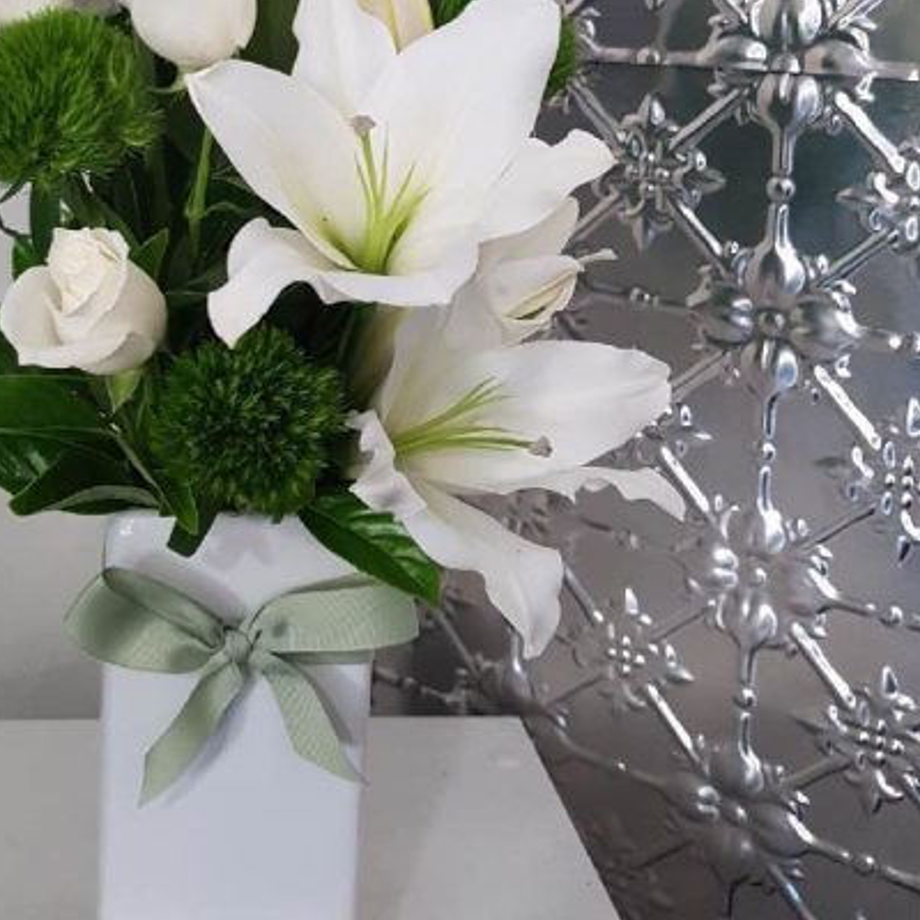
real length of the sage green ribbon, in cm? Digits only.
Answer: 12.6
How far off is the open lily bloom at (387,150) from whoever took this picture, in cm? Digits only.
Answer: 78.2
